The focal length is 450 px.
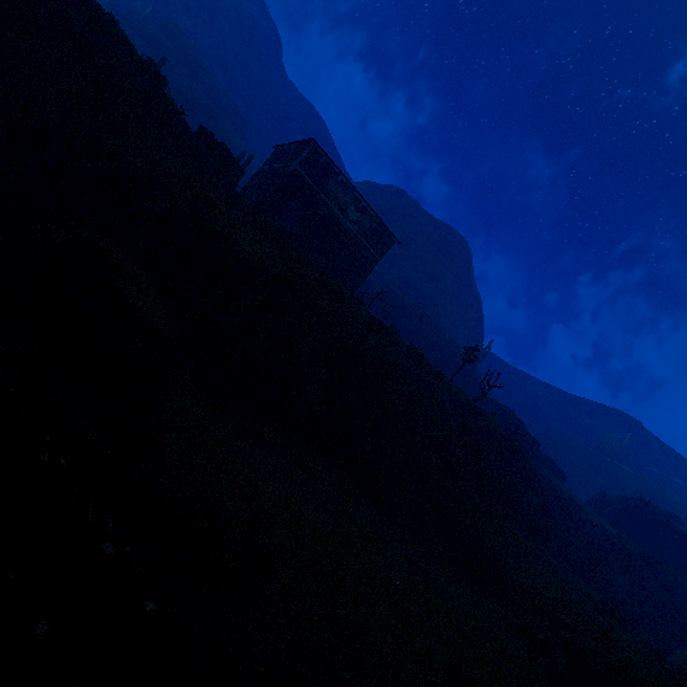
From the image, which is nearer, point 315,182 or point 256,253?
point 256,253

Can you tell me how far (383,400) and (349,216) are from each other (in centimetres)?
1999

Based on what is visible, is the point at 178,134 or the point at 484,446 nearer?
the point at 178,134

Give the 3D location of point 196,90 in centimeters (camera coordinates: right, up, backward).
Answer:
(-1836, 3203, -5941)

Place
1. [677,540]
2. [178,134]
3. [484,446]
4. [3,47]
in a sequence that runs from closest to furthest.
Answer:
1. [3,47]
2. [178,134]
3. [484,446]
4. [677,540]

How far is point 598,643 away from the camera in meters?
12.0

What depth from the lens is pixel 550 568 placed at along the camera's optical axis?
20.3m

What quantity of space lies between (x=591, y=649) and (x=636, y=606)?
22.7 m

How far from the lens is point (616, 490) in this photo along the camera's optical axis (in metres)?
62.5

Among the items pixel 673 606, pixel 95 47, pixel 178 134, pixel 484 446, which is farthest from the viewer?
pixel 673 606

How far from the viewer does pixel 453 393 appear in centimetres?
2530

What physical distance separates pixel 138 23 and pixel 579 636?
80802 mm

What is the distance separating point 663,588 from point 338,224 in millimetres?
34414

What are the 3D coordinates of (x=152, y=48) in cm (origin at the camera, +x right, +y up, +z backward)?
(-2351, 3660, -5879)

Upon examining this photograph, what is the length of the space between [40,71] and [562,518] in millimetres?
38596

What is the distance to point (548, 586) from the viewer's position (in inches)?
601

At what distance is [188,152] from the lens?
72.6 feet

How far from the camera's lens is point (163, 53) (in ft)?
198

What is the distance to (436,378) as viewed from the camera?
25160mm

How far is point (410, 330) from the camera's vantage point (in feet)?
169

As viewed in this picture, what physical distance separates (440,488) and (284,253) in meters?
12.1

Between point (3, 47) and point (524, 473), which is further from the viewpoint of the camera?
point (524, 473)

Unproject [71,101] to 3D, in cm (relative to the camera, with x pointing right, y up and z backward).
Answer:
(-858, 768, -1512)
